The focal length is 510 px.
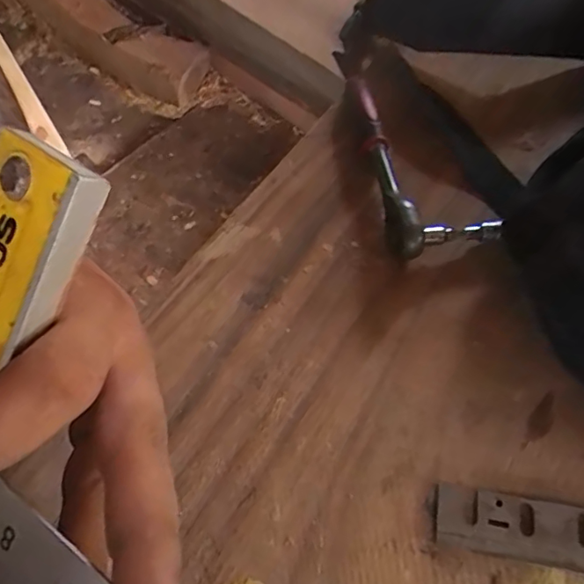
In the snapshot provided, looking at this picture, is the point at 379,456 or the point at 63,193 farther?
the point at 379,456

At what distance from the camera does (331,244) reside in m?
0.32

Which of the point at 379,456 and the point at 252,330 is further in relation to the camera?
the point at 252,330

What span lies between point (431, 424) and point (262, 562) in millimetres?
110

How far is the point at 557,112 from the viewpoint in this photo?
0.36 meters

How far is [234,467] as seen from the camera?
0.866 feet

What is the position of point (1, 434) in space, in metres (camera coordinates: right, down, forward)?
(-0.078, 0.038, 0.138)

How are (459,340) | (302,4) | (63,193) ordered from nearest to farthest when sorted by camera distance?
(63,193) → (459,340) → (302,4)

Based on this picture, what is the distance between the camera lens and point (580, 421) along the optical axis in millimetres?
265

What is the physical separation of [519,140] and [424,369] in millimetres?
184

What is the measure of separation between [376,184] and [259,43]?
0.98 metres

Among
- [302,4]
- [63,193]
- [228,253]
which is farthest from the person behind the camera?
[302,4]

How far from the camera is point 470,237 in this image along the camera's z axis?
1.029 ft

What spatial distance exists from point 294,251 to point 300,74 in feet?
2.98

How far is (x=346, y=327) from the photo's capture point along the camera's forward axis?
29.9cm

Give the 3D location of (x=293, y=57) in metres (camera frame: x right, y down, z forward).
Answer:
(0.003, -0.499, 1.089)

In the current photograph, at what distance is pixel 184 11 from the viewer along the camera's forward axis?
4.160 ft

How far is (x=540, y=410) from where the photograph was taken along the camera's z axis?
271mm

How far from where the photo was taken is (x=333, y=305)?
30.3 centimetres

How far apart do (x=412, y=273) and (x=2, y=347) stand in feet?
0.75

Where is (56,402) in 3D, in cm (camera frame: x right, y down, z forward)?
(-6.5, 3.0, 14.1)

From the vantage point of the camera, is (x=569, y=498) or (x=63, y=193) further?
(x=569, y=498)

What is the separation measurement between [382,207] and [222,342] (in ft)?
0.43
